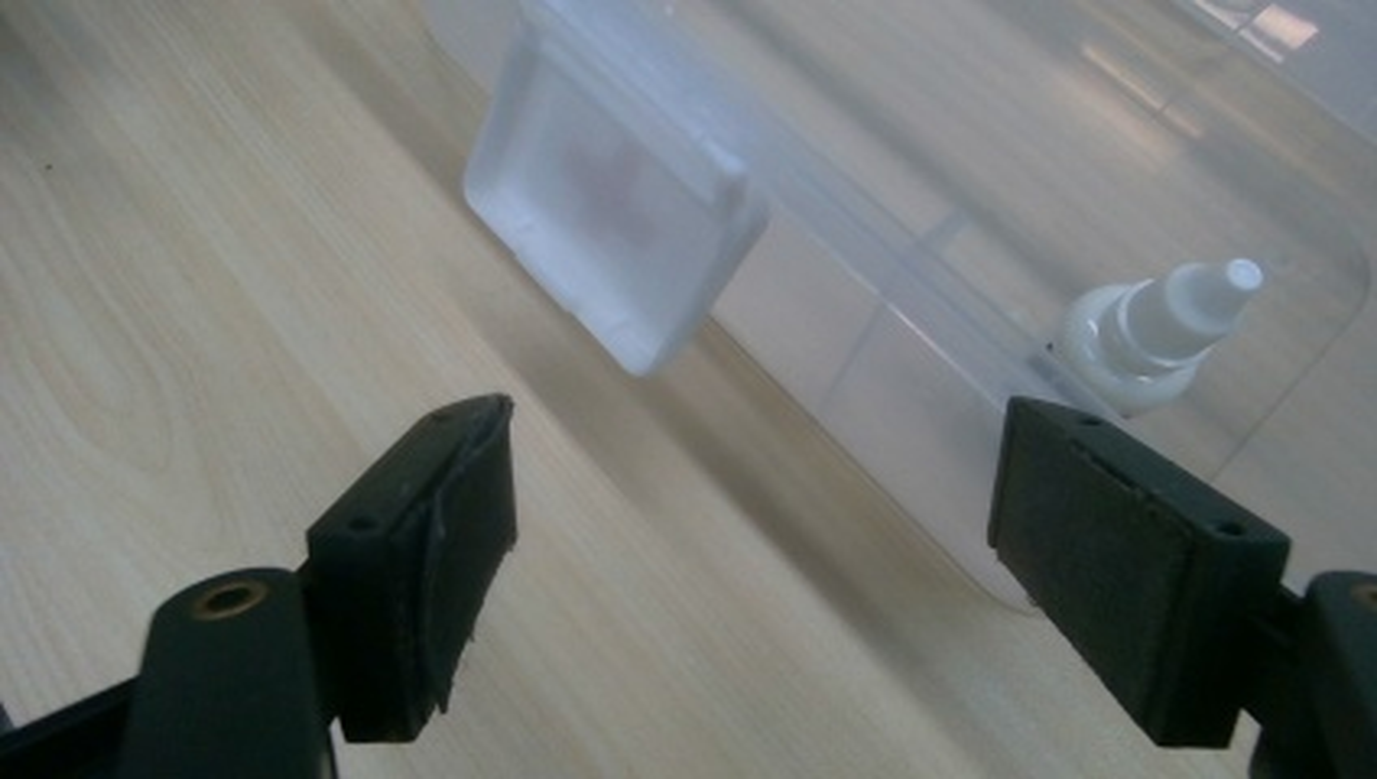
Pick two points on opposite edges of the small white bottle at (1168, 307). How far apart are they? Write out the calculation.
Physical size: about 3.7 cm
Opposite edges: (1091, 386), (1212, 264)
Size in the image = sqrt((1212 - 1091)^2 + (386 - 264)^2) = 172 px
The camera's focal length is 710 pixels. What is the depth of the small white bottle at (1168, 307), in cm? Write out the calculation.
Depth = focal length * physical size / size in the image = 710 * 3.7 / 172 = 15.3 cm
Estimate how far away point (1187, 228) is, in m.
0.229
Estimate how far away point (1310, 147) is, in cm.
23.8
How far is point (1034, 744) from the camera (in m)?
0.183
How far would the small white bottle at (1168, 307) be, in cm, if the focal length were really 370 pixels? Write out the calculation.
Depth = focal length * physical size / size in the image = 370 * 3.7 / 172 = 8.0 cm
